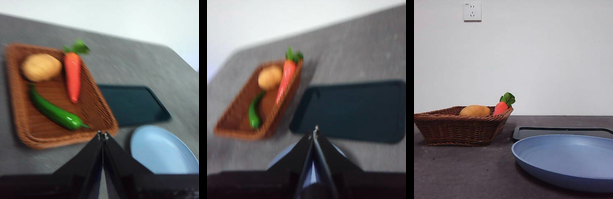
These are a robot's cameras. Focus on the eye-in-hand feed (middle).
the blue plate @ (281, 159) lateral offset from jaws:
1.5 cm left
